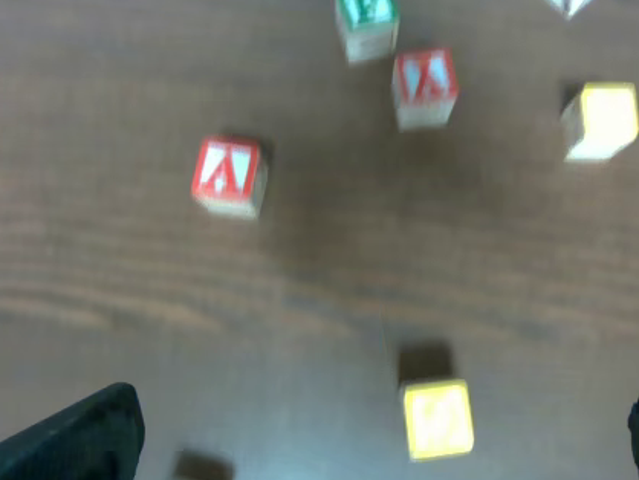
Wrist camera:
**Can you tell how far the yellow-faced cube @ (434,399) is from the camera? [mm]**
The camera is 238 millimeters from the yellow-faced cube @ (434,399).

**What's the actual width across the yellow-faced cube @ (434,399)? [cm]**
I'd estimate 3.0 centimeters.

